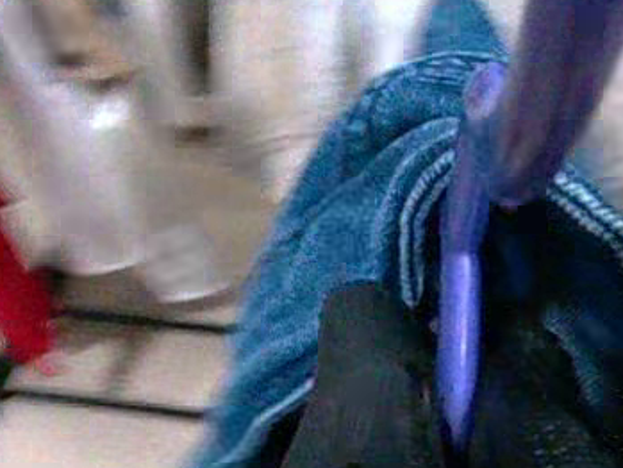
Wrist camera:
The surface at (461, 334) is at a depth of 3 in.
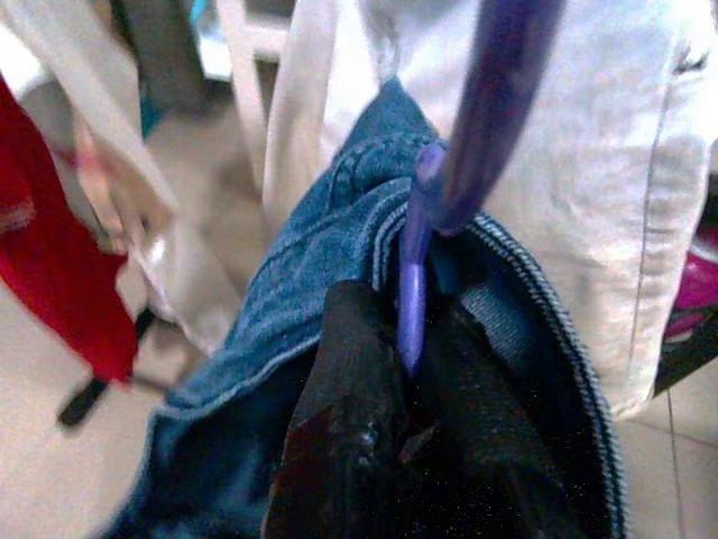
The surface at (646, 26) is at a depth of 7 in.
